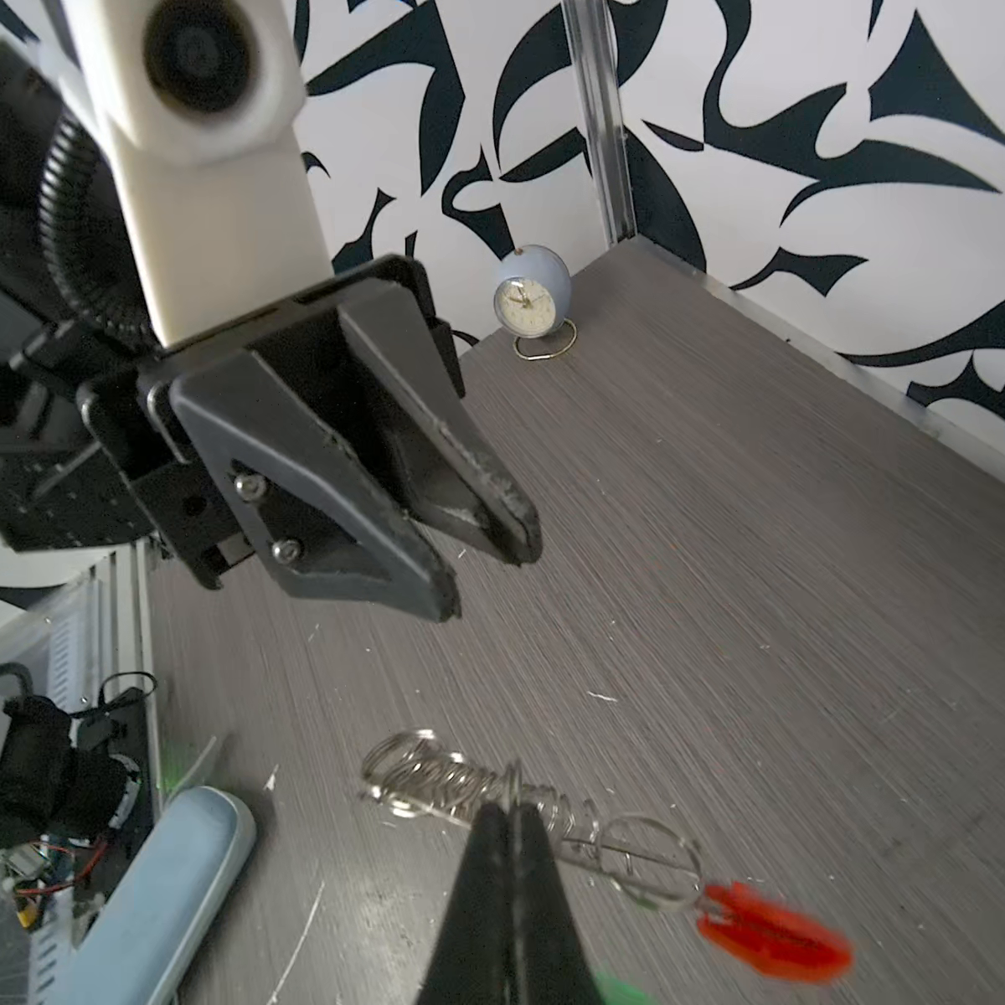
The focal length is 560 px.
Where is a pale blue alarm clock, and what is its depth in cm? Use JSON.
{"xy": [529, 277], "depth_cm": 58.7}
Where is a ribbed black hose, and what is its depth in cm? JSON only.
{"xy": [105, 305], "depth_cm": 17.4}
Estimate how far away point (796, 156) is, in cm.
47.8
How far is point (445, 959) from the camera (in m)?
0.061
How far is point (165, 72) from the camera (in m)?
0.105
